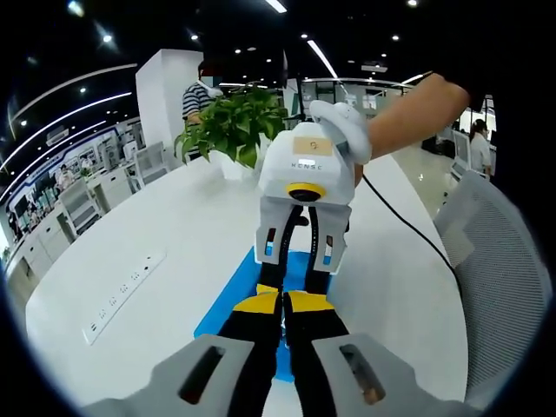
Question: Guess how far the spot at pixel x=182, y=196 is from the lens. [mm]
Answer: 594 mm.

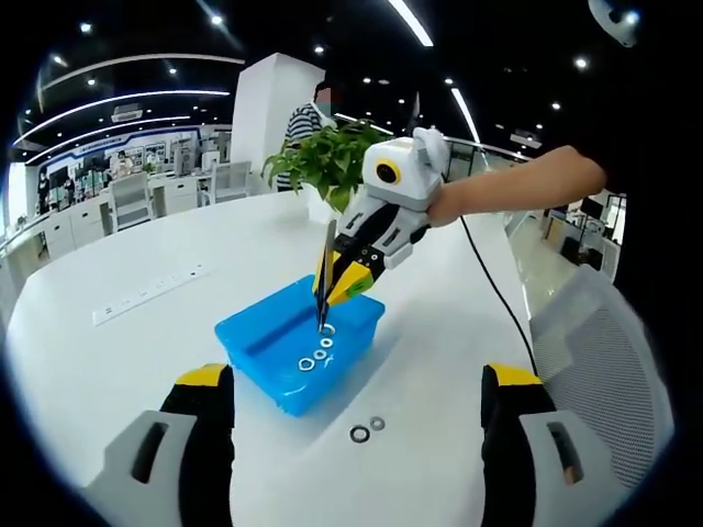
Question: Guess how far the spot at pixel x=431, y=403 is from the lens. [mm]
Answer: 210 mm.

